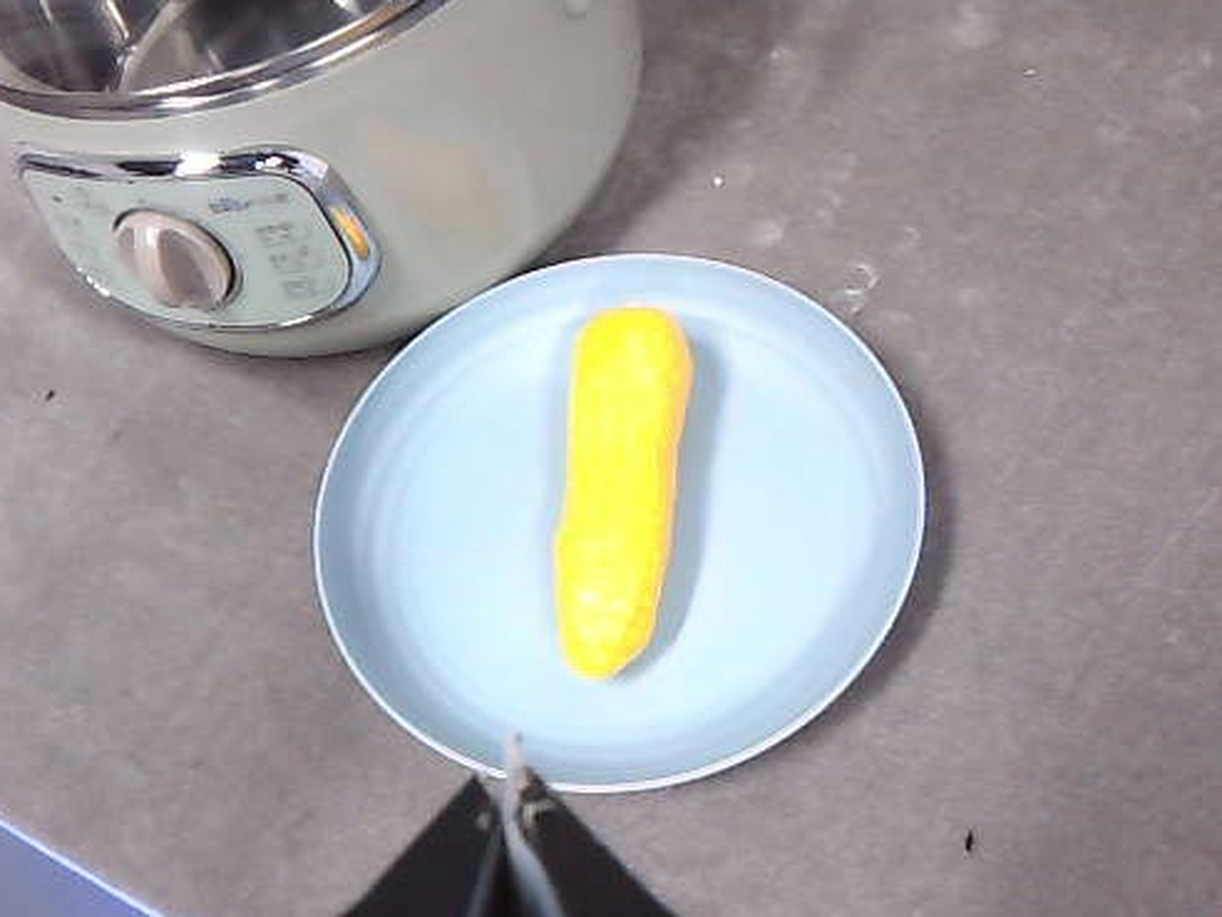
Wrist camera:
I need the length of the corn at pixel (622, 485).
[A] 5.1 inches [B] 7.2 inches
A
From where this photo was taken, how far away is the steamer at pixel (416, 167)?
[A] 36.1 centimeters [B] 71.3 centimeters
A
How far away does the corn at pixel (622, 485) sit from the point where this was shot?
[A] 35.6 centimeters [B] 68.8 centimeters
A
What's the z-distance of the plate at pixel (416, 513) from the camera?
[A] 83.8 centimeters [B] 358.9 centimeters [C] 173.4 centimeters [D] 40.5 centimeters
D
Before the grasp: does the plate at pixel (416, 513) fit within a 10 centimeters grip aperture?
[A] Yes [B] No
B
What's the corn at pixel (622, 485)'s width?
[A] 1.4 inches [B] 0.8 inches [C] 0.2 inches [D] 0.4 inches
A
